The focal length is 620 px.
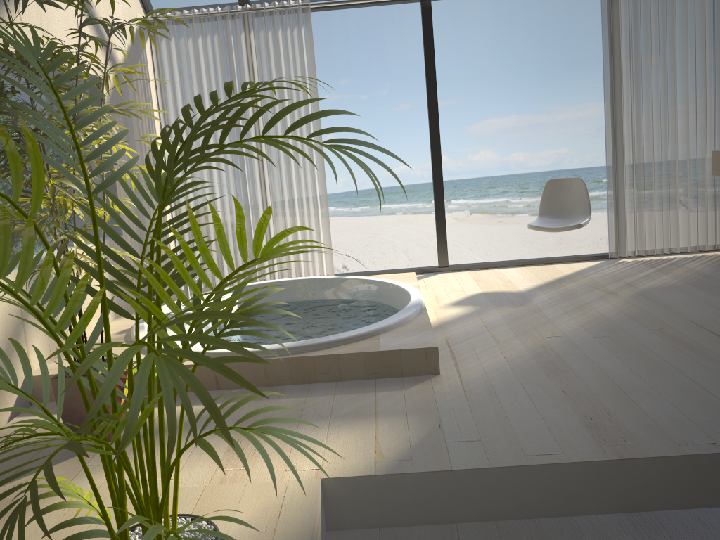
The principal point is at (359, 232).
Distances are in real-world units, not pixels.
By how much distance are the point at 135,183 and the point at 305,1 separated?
11.4 feet

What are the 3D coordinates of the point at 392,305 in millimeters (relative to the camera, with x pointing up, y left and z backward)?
(-450, -202, -3843)

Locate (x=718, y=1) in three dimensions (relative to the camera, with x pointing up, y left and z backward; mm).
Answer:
(1656, -2561, -4450)

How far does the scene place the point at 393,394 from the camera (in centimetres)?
252

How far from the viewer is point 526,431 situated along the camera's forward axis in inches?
82.8

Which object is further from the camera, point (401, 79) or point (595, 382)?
point (401, 79)

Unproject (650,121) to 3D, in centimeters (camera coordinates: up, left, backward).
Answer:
(81, -212, -453)

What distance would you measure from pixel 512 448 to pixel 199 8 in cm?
394

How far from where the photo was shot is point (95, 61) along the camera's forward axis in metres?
2.37

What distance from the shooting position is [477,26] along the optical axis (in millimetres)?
14389

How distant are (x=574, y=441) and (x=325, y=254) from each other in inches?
117

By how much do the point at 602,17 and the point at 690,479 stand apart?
3.51 metres

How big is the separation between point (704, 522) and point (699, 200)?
133 inches

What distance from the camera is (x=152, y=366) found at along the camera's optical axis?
127cm

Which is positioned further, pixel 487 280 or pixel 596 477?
pixel 487 280

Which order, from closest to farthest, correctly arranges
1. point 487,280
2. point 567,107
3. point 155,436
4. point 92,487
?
point 92,487 → point 155,436 → point 487,280 → point 567,107

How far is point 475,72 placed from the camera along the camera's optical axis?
572 inches

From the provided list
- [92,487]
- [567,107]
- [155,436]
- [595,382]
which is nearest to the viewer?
[92,487]

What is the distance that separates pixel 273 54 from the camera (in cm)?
458

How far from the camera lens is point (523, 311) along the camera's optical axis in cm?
356

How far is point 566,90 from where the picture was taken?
1420cm

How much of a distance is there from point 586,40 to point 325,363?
1331 cm

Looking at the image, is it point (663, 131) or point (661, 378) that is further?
point (663, 131)
